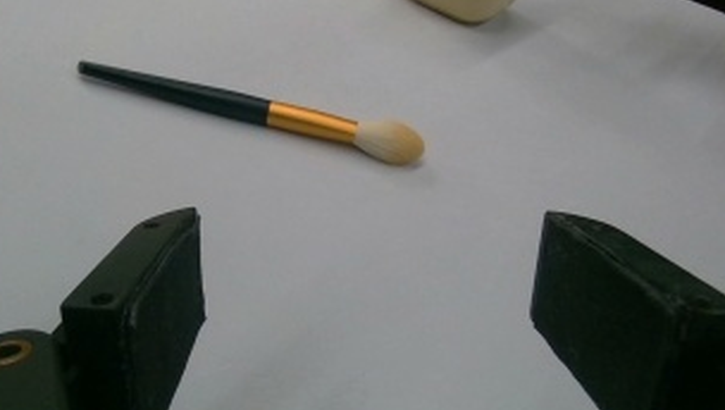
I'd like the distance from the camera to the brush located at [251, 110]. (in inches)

10.4 in

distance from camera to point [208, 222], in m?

0.215 m

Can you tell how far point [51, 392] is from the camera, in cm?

5.8 cm

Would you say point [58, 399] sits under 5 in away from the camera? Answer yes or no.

yes

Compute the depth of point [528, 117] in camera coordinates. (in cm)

34.1 cm

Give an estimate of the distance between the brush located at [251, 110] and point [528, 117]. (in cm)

17.8 cm

